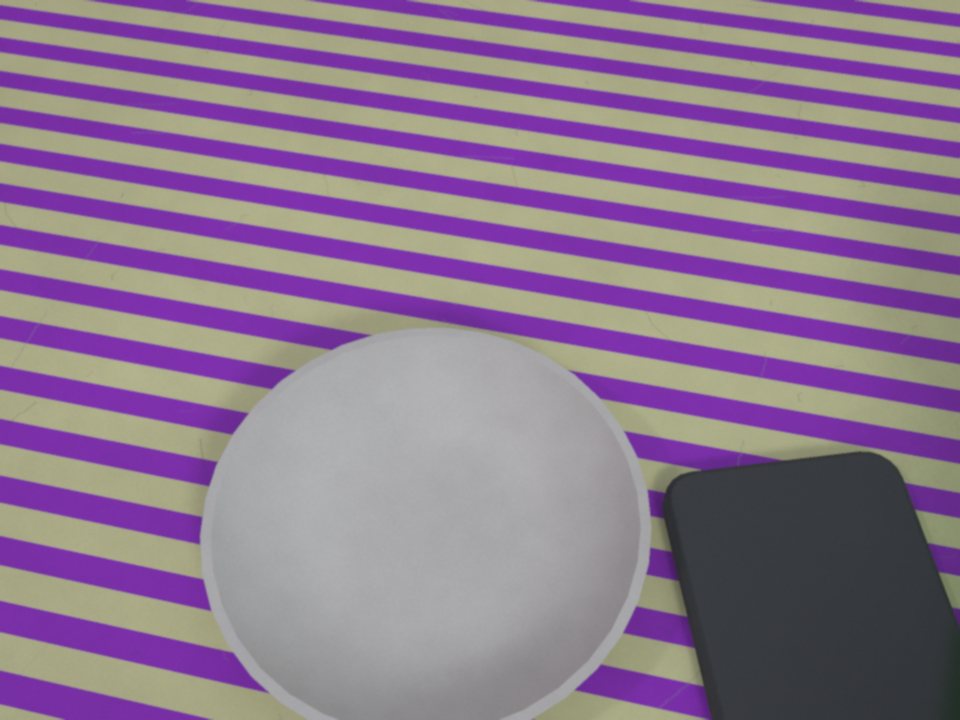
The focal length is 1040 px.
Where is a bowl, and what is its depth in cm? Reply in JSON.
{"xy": [425, 532], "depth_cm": 31.3}
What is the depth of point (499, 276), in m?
0.369
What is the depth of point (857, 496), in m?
0.313
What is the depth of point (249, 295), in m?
0.367
